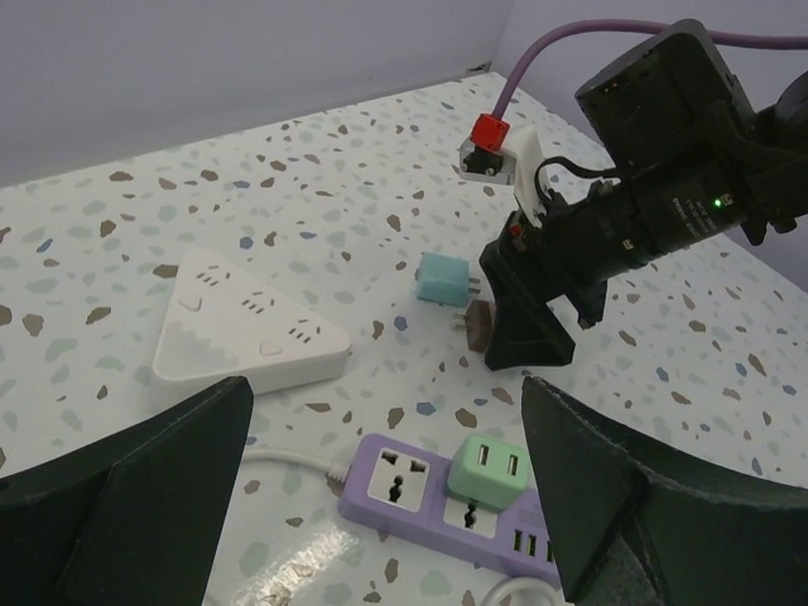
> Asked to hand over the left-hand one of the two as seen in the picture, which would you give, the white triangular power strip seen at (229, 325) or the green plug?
the white triangular power strip
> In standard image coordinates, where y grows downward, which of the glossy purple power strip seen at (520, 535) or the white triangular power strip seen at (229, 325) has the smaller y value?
the white triangular power strip
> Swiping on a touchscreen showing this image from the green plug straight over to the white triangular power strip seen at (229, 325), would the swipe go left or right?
left
